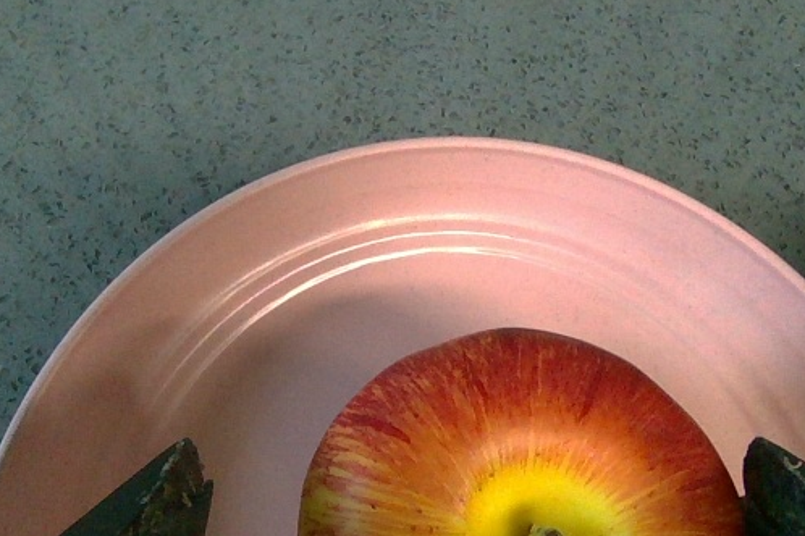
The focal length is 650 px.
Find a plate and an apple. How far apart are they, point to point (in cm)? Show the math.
Plate: at (362, 255), depth ~ 17.0 cm
Apple: at (521, 520), depth ~ 9.0 cm
Difference across the image ~ 5.2 cm
Depth difference = 17.0 - 9.0 = 8.0 cm
Distance = sqrt(difference across the image**2 + depth difference**2) = sqrt(5.2**2 + 8.0**2) = 9.5 cm
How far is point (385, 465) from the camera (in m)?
0.094
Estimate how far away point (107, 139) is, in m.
0.201
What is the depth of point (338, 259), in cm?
16.8
